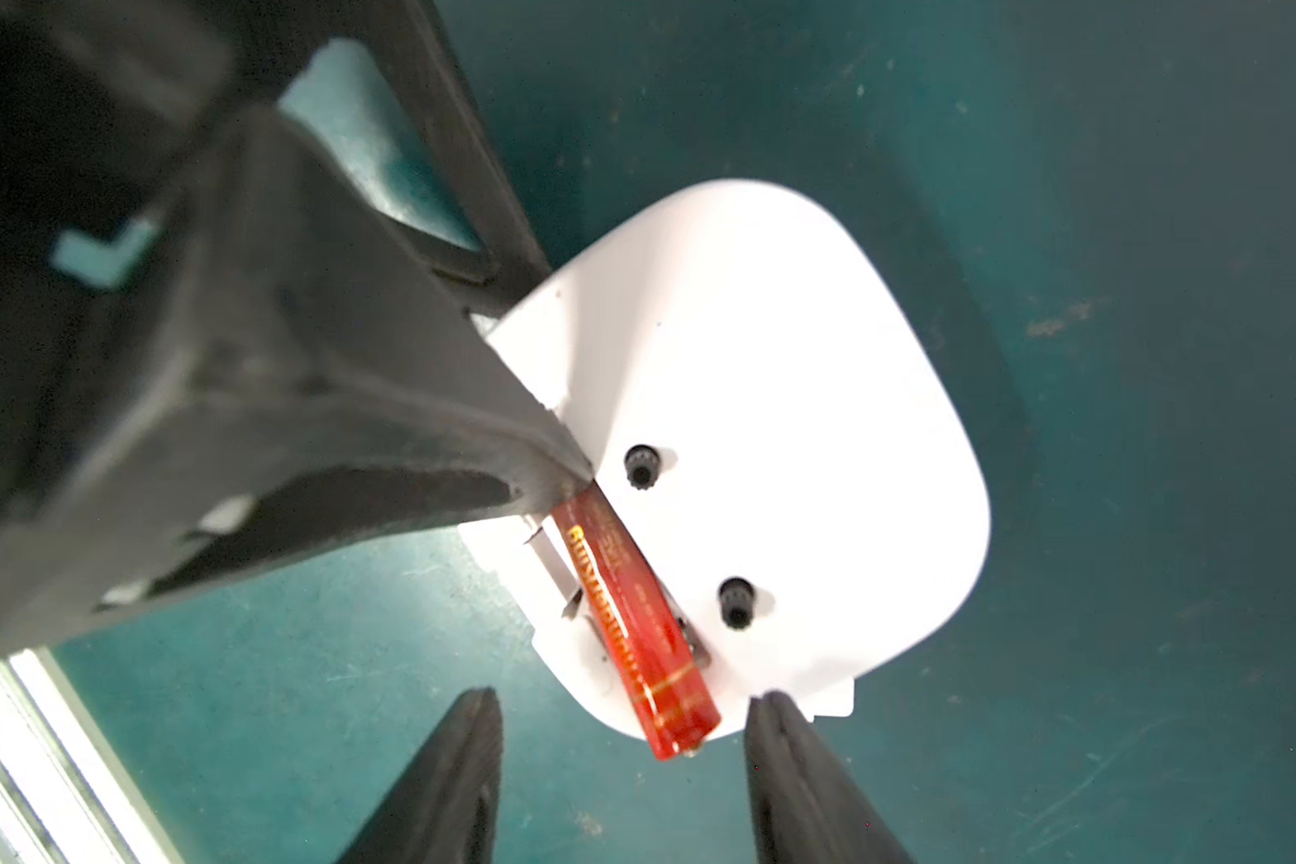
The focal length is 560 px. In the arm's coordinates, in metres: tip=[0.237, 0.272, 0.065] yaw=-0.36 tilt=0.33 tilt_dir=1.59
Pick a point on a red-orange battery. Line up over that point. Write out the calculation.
Red-orange battery: pixel (632, 620)
Spot straight below the gripper: (637, 685)
Offset right in the image ≈ -0.001 m
Offset up in the image ≈ 0.010 m
Image right, in the arm's axes = (cos(yaw), sin(yaw)) = (cos(-0.36), sin(-0.36)) = (0.936, -0.352)
Image up, in the arm's axes = (-sin(yaw), cos(yaw)) = (0.352, 0.936)
Move = offset right · image right + offset up · image up = -0.001 · (0.936, -0.352) + 0.010 · (0.352, 0.936) = (0.003, 0.010) m
Goal = tip + move = (0.237, 0.272) + (0.003, 0.010) = (0.240, 0.282) m
Length of the move = √(0.003² + 0.010²) = 0.010 m
Lined up already (within 0.02 m)? 0.010 < 0.02, so yes
